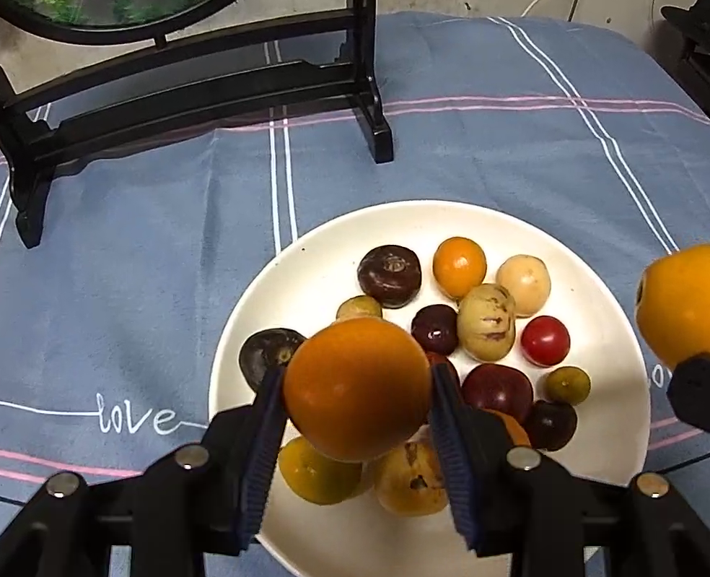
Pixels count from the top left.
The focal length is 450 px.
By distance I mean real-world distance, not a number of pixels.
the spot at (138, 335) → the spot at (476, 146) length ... 0.316m
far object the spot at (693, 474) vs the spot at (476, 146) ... the spot at (476, 146)
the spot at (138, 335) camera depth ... 0.277m
